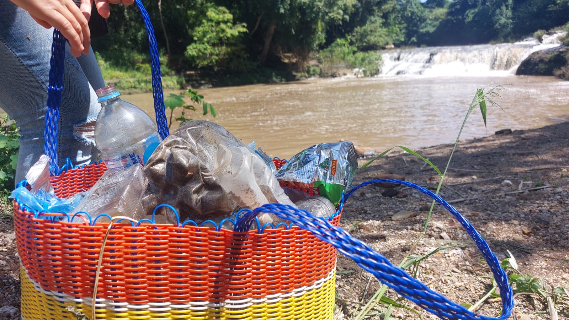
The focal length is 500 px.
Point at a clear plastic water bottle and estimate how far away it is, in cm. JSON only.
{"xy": [123, 132], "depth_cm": 76.0}
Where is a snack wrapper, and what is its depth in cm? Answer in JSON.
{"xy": [322, 169], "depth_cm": 68.8}
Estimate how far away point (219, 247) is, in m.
0.543
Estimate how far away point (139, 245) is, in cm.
53.1
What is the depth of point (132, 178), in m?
0.638
